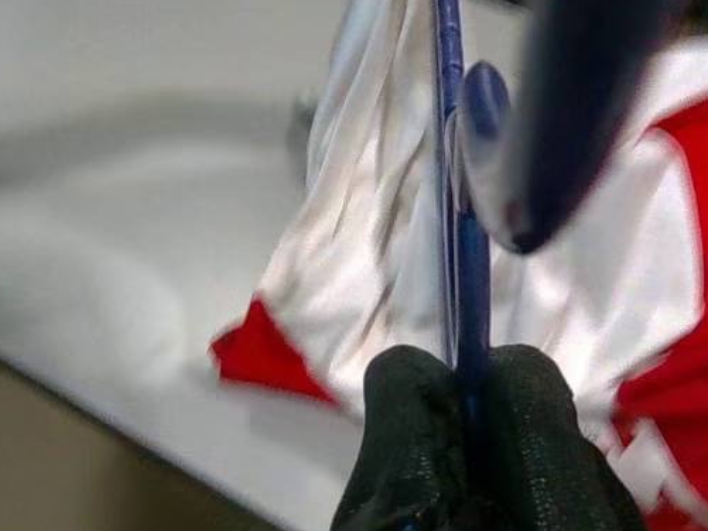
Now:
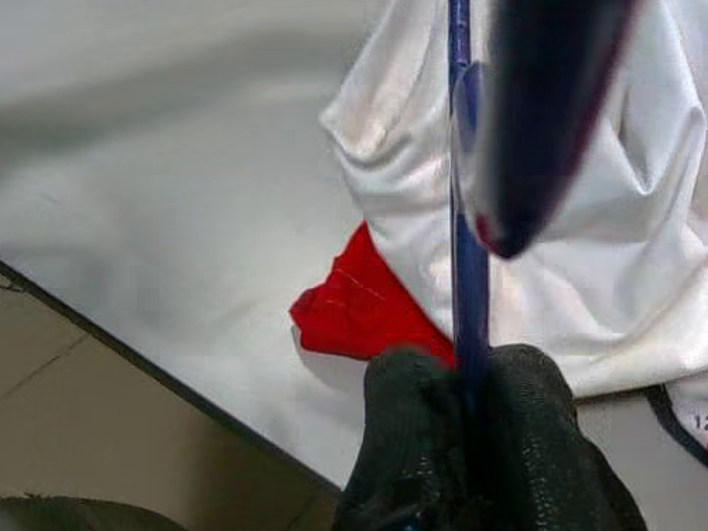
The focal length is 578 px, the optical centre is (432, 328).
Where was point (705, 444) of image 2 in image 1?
hidden
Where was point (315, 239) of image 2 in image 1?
[236, 280]
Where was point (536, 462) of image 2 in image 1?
on the gripper
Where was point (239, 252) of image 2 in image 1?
[161, 293]
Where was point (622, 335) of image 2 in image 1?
hidden
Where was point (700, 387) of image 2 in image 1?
hidden
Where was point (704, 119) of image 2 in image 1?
hidden
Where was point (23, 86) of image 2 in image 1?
out of view
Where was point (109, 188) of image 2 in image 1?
[29, 232]
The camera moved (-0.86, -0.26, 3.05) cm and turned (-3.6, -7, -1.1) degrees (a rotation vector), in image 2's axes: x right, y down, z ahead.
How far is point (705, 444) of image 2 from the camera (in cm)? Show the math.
Same point in image 1: hidden, so can't triangulate
Estimated depth ≈ 21.4 cm
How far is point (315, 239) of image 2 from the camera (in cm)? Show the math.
Same point in image 1: (236, 280)
Lens distortion: small
Corrected for the turn = (236, 280) rotated by (3.6, 7, 1.1) degrees = (312, 242)
Parallax in x = 312 - 315 = -3 px, too small to triangulate
Estimated depth ≈ 29.5 cm
